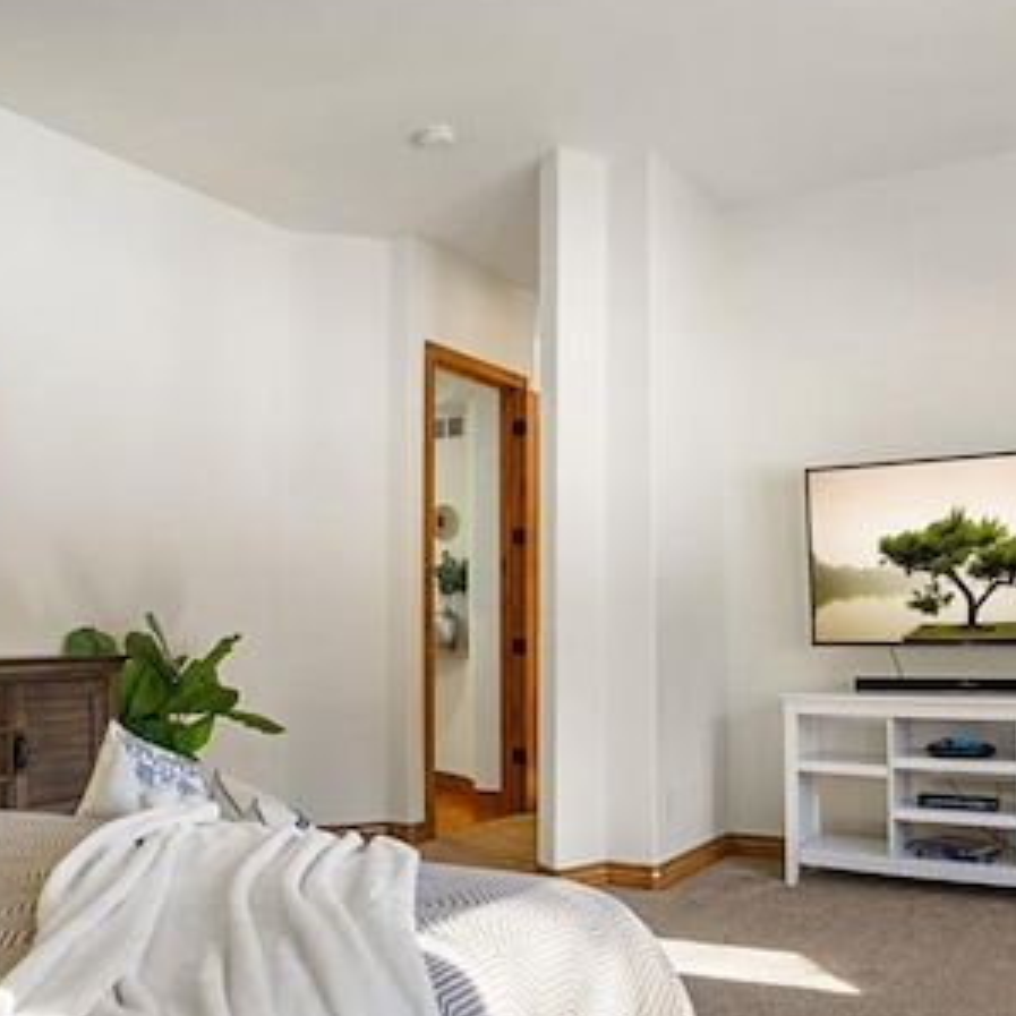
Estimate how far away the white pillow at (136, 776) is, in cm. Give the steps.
Edge pixels: (81, 799), (212, 799)
True size ≈ 25.7 cm
Size in the image = 212 − 81 = 131 px
Focal length ≈ 1070 px
Depth = focal length × true size / size in the image = 1070 × 25.7 / 131 = 209.9 cm
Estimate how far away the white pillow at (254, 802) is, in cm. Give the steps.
Edge pixels: (209, 781), (309, 828)
True size ≈ 25.2 cm
Size in the image = √((309 − 209)² + (828 − 781)²) = 110 px
Depth = focal length × true size / size in the image = 1070 × 25.2 / 110 = 245.1 cm
